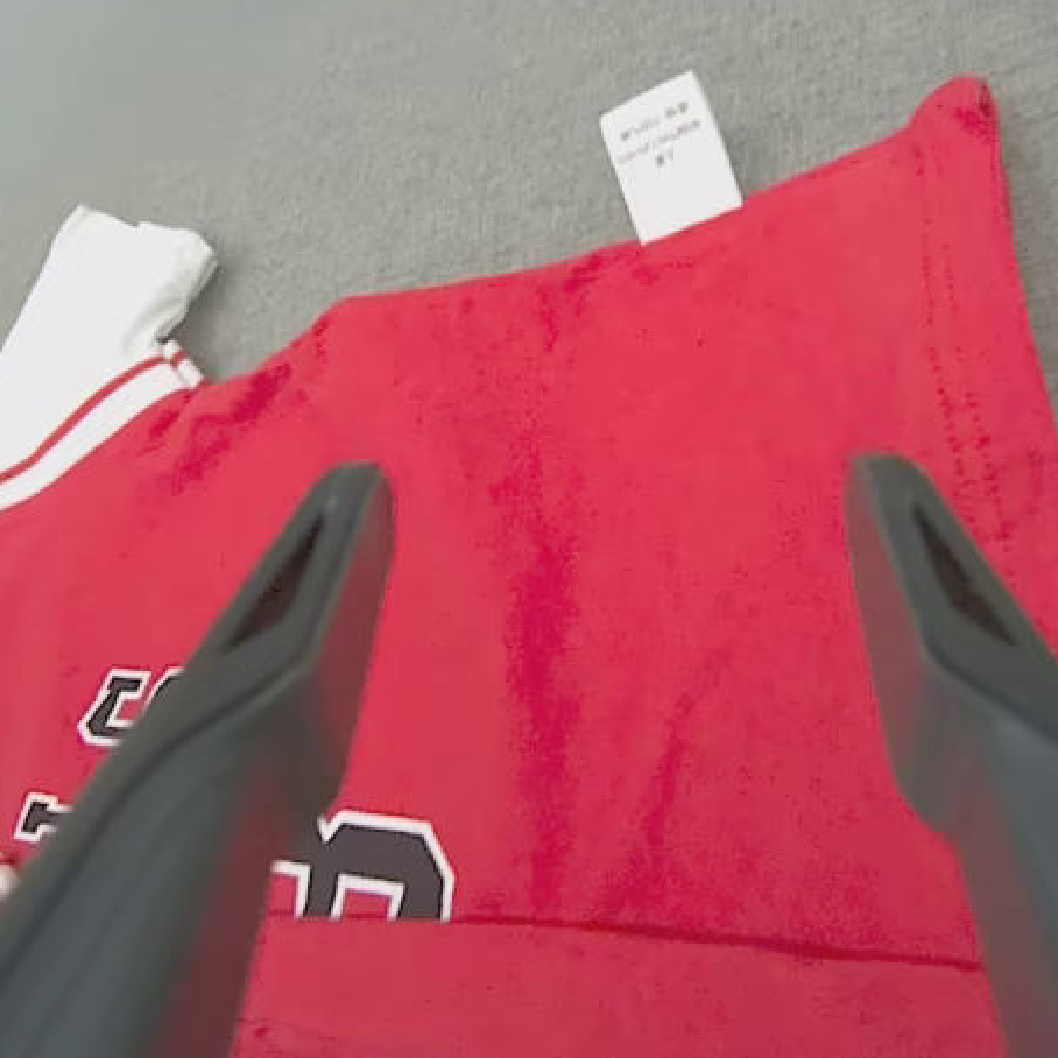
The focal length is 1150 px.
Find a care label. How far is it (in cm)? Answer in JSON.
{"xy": [658, 131], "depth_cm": 26.9}
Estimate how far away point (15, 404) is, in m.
0.423
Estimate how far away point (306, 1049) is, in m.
0.243
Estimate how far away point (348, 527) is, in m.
0.098
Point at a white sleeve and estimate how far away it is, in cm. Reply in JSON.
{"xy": [87, 364], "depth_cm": 39.1}
